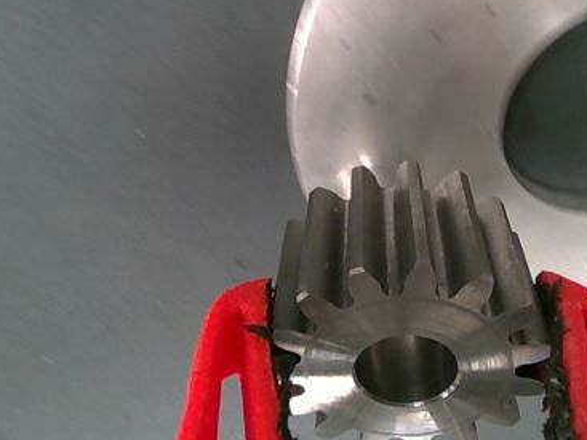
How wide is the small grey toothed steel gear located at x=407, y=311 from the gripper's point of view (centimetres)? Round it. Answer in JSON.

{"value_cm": 4}

